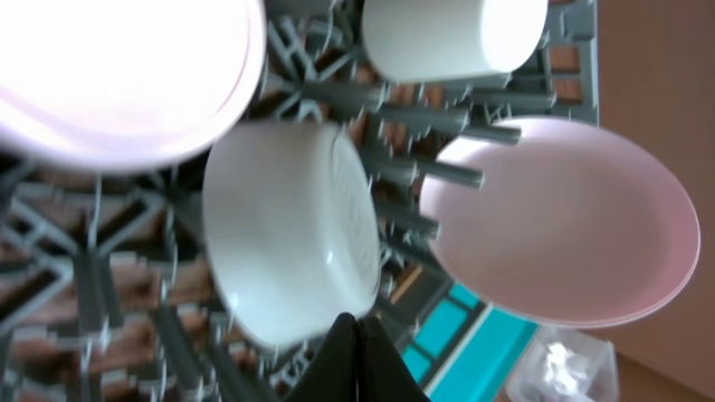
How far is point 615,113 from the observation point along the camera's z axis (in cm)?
51.7

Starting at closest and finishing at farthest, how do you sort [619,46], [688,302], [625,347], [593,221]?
[593,221] < [619,46] < [688,302] < [625,347]

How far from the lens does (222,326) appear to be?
0.838 feet

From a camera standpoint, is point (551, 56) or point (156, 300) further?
point (551, 56)

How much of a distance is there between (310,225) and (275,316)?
0.140 ft

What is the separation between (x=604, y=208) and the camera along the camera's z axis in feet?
0.88

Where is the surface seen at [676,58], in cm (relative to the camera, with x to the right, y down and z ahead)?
(36.9, -16.7, 41.7)

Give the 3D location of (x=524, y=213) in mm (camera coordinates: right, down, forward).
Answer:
(130, 9, 283)

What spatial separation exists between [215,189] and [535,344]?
72.5 cm

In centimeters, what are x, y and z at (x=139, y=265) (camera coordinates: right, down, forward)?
(-12.8, 3.7, 21.1)

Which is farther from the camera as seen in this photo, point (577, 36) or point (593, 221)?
point (577, 36)

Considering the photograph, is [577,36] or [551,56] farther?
[551,56]

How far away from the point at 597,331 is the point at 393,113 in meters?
1.11

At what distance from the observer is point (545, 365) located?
0.74 meters

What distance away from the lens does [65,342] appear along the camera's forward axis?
192 mm

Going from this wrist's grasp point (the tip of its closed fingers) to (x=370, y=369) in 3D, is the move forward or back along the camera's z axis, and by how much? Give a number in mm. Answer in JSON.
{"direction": "back", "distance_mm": 31}

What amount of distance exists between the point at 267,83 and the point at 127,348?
7.27 inches

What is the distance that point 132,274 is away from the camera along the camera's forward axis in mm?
212

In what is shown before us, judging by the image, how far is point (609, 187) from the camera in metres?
0.28

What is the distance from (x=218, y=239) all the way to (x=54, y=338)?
131mm

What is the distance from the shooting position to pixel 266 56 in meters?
0.22

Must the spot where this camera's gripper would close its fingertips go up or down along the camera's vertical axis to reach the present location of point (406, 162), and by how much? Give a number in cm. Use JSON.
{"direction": "up", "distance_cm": 5.7}

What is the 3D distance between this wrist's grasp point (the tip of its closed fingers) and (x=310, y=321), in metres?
0.06

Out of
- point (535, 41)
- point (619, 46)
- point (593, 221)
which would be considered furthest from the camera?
point (619, 46)

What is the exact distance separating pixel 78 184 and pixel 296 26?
0.15 metres

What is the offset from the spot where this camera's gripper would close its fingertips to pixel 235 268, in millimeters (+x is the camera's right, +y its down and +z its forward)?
(-47, -8, 46)

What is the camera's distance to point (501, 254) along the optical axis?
266mm
